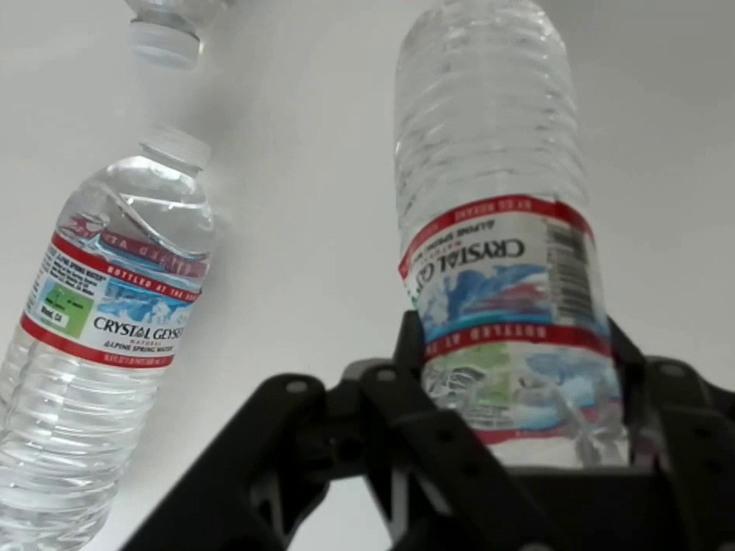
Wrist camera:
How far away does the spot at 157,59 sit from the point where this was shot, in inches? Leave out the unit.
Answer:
10.2
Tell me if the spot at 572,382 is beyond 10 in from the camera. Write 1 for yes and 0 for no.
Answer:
0
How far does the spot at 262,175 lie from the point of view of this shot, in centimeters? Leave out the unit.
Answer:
28.7
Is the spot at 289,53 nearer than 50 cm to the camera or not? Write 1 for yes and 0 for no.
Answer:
1
